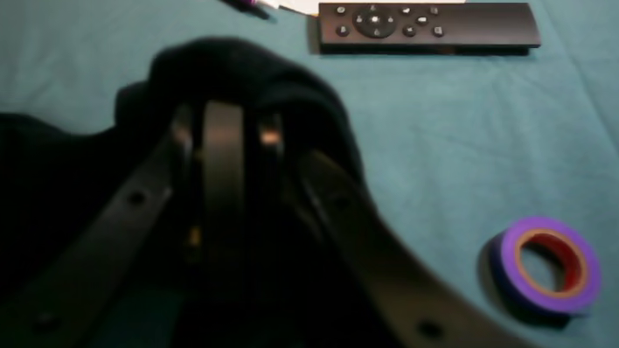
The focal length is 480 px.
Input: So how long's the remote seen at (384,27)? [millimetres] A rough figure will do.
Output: 150 millimetres
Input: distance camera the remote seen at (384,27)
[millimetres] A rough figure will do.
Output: 326 millimetres
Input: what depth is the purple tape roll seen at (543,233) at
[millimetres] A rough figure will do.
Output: 261 millimetres
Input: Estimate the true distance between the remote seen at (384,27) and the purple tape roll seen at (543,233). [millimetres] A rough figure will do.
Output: 159 millimetres
